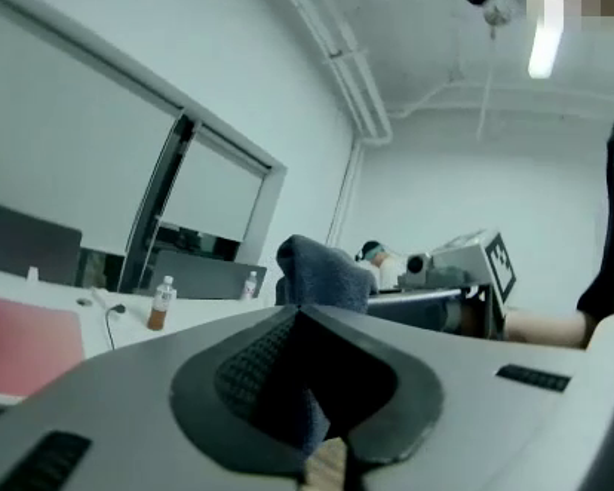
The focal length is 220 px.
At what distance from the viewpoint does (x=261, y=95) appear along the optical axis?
46.71 inches

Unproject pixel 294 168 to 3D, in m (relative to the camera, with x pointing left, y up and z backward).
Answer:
(0.096, 0.600, -1.668)

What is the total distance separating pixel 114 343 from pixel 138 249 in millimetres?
654

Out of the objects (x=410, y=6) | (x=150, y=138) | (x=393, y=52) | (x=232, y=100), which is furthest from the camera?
(x=393, y=52)

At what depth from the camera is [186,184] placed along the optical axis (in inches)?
45.08

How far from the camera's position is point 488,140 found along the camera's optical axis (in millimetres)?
2068

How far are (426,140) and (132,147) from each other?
293.6 cm

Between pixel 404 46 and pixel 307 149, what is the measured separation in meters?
1.66

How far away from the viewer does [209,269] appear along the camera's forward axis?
114.3 centimetres

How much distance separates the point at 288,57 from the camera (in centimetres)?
127.6

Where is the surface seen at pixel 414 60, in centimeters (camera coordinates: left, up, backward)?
(-127.2, 202.1, -185.2)

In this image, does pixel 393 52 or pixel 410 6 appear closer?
pixel 410 6

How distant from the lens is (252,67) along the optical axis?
3.483 ft

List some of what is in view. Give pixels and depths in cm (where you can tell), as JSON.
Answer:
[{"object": "small bottle", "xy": [163, 304], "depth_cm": 71.5}, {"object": "cloth", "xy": [322, 270]}]

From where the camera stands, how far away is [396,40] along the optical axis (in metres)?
1.66

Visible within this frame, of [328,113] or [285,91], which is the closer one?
[285,91]

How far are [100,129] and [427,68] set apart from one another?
3083mm

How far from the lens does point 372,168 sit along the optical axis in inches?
104.73
